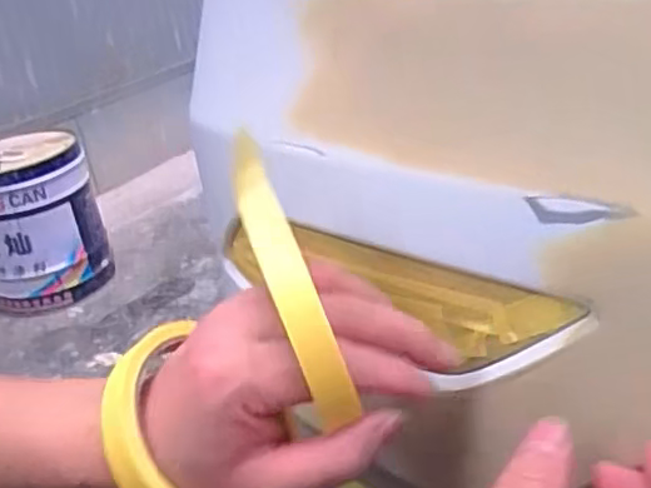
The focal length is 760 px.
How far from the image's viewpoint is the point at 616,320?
10.25 inches

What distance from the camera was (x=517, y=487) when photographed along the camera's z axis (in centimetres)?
24.2

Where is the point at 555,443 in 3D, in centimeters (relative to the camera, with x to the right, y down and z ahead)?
(7.6, 6.6, 25.3)

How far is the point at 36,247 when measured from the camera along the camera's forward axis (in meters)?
1.664

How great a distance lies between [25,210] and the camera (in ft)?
5.364

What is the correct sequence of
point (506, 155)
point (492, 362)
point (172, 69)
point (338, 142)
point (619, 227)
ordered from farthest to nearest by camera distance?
point (172, 69) > point (338, 142) > point (492, 362) > point (506, 155) > point (619, 227)

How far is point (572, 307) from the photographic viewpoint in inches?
10.86

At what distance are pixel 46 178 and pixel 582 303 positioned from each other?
5.040 feet

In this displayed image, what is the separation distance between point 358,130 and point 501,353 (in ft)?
0.376

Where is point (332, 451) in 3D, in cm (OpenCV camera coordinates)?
(0.3, 7.6, 27.9)

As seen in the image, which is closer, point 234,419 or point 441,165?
point 234,419

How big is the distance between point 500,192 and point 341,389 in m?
0.094

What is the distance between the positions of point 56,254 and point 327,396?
1530mm

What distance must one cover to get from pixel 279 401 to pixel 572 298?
0.111 m

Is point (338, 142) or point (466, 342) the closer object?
point (466, 342)

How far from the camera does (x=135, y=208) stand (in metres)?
2.200

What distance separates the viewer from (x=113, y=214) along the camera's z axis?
7.146 ft

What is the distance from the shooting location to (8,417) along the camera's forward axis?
1.118ft

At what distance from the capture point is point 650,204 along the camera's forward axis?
243 mm

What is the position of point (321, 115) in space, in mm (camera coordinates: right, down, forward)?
(-2, -62, 366)

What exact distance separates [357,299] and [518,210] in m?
0.070

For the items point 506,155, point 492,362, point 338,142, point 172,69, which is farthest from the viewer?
point 172,69

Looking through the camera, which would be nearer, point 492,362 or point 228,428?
point 228,428
